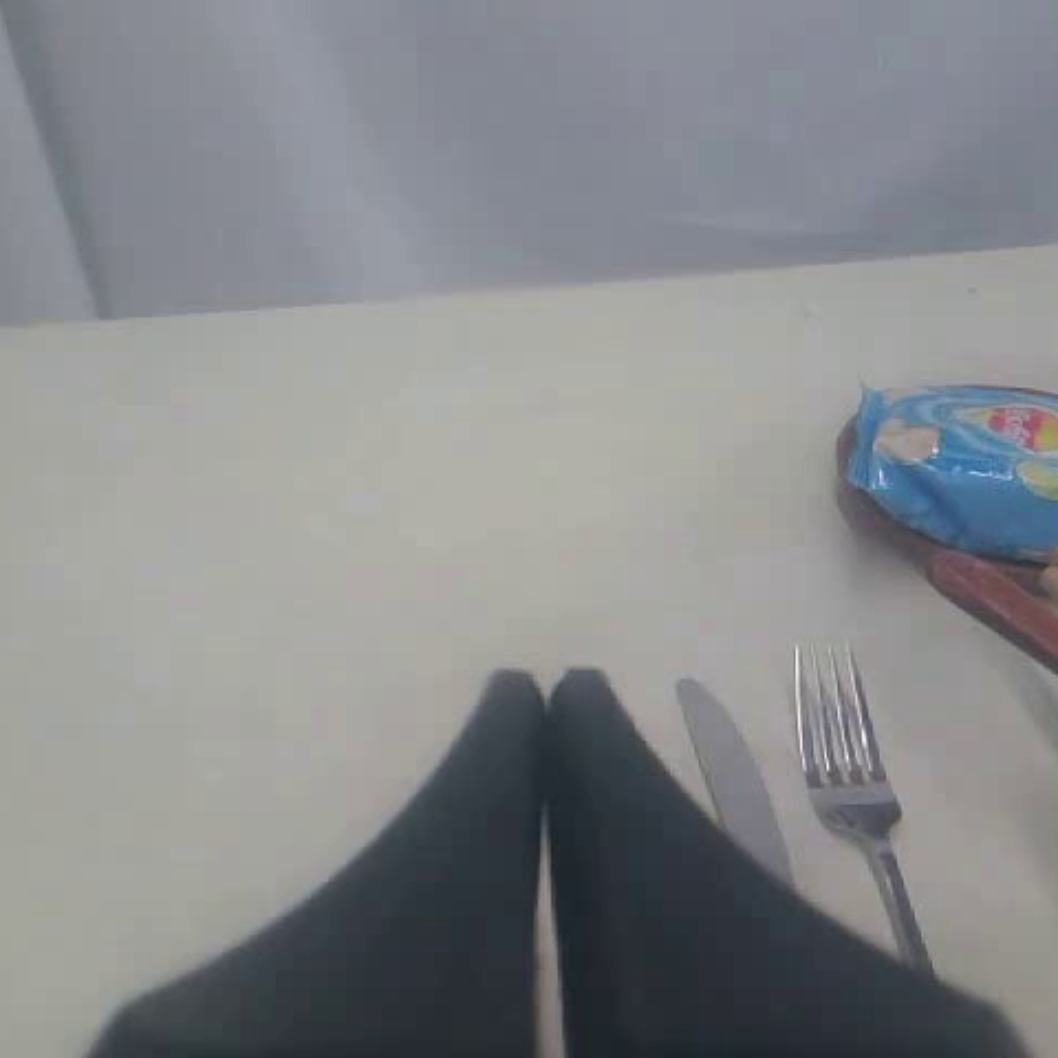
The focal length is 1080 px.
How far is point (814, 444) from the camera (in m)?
0.527
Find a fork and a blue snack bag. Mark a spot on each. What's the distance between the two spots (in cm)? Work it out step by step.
Fork: pixel (849, 787), depth ≈ 34.1 cm
Blue snack bag: pixel (1001, 472), depth ≈ 38.6 cm
Gap in the image plane ≈ 11.9 cm
Depth gap = 38.6 − 34.1 = 4.5 cm
Distance = √(gap in the image plane² + depth gap²) = √(11.9² + 4.5²) = 12.7 cm
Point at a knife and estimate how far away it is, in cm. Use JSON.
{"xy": [726, 761], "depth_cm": 35.6}
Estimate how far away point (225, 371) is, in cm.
62.1
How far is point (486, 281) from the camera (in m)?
0.820
